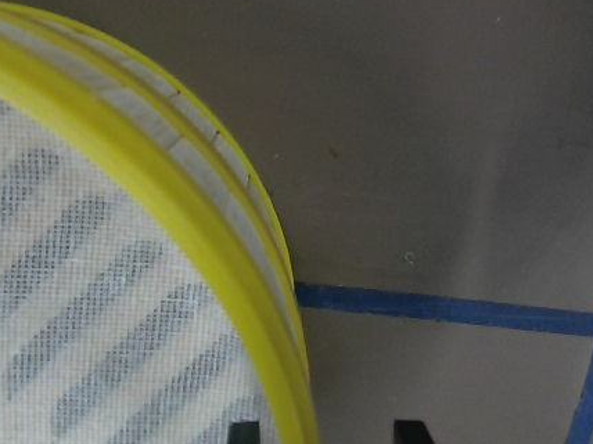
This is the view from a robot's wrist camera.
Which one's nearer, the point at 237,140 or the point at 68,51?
The point at 68,51
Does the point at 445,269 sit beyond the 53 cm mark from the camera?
No
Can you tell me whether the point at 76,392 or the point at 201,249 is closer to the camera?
The point at 201,249
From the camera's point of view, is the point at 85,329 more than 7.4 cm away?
Yes
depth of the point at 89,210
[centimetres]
14.8 cm
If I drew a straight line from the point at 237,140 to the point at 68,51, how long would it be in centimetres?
10.0 cm
